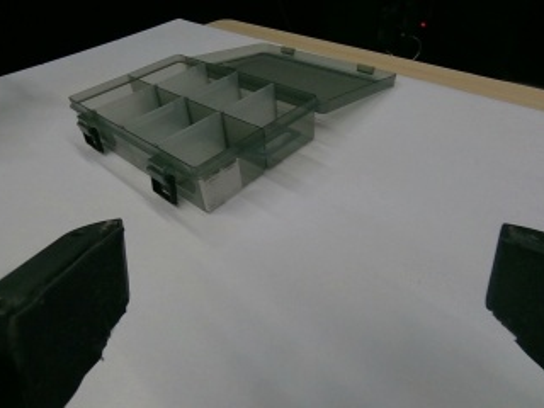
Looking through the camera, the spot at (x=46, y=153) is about 13.8 inches away.
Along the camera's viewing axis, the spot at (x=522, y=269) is 2.8 inches out.
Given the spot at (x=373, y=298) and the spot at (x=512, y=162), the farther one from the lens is the spot at (x=512, y=162).
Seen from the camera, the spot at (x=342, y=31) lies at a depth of 52.8 inches.
